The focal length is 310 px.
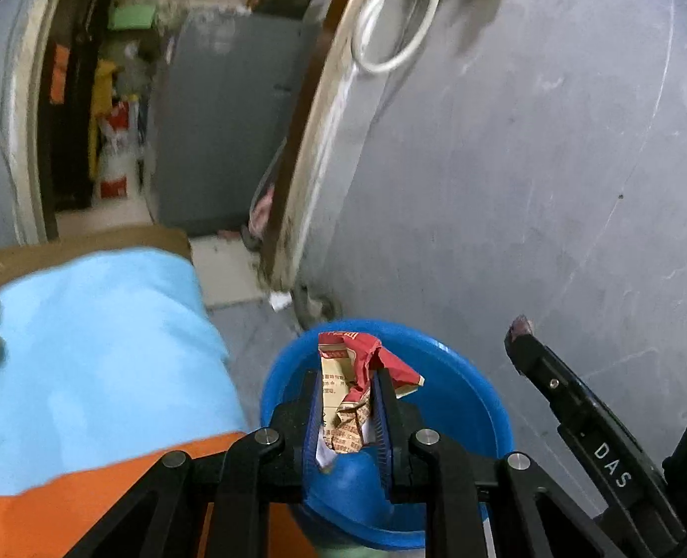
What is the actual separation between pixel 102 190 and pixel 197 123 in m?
0.731

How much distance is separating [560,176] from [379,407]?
1.658 feet

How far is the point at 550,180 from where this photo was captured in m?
0.408

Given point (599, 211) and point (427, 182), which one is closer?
point (599, 211)

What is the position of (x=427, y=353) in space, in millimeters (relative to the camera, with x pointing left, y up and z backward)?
(-106, -94, -367)

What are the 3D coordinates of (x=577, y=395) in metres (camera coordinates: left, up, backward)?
(-0.100, -0.048, -0.094)

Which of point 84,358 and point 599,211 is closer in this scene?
point 84,358

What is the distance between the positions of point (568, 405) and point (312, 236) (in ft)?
2.725

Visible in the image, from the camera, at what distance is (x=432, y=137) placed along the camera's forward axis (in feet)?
1.921

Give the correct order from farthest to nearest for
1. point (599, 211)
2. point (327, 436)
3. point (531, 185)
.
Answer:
point (531, 185) > point (599, 211) > point (327, 436)

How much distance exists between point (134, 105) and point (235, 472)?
1593 millimetres

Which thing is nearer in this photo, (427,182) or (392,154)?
(427,182)

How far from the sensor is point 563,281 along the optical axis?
0.414 meters

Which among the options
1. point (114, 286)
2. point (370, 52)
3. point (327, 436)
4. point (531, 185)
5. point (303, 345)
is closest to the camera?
point (327, 436)

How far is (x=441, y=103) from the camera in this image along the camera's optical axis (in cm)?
55.0

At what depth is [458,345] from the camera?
60.5 cm

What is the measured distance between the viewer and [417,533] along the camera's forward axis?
0.520 ft

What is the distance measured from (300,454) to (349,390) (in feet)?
0.145

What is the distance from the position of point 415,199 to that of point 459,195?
114 millimetres

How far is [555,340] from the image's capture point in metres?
0.432

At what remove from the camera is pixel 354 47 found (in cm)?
46.5

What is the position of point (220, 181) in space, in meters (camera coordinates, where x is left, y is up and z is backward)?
(0.434, 0.354, -0.989)

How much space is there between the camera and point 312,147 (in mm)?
719
